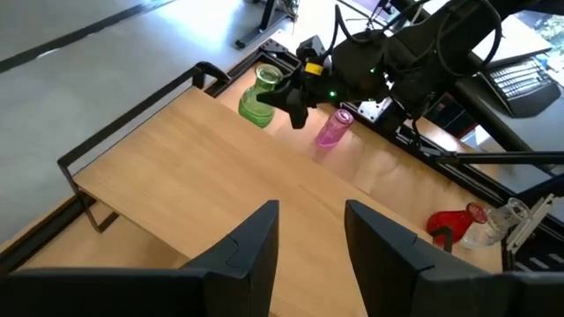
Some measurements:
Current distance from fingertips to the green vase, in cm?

44.5

